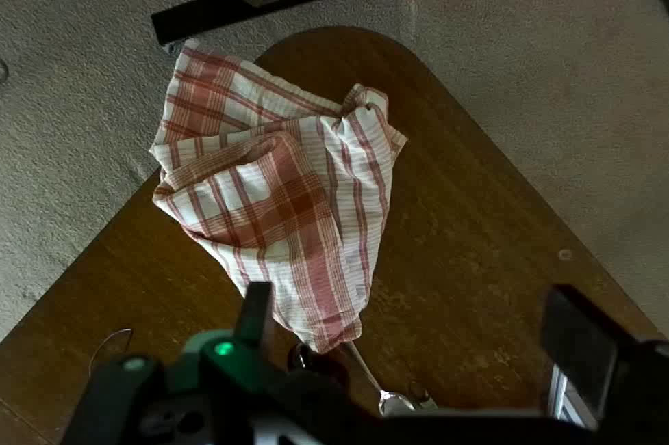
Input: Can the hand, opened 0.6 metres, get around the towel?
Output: Yes
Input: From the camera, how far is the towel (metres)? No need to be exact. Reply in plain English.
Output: Its depth is about 0.54 metres.
